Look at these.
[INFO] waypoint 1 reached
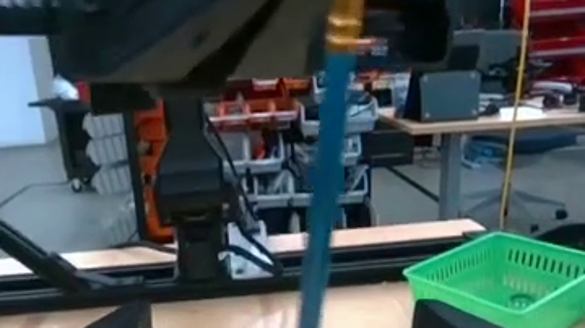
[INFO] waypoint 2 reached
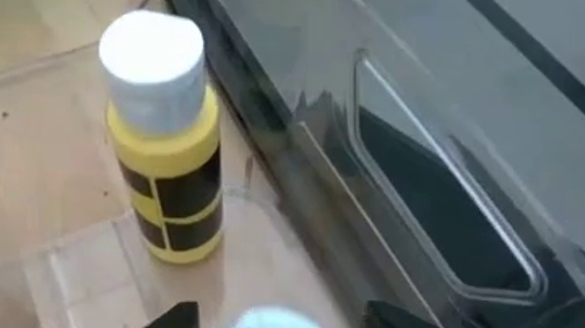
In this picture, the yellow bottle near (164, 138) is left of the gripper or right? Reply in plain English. Compared with the jaws, the yellow bottle near (164, 138) is off to the left.
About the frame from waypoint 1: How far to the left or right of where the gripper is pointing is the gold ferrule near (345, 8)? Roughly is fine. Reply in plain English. The off-center distance of the gold ferrule near (345, 8) from the gripper centerline is 8 millimeters right.
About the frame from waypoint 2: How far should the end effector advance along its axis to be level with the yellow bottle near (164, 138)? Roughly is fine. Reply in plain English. The yellow bottle near (164, 138) lies ahead of the gripper tips, along the gripper axis, by 51 millimeters.
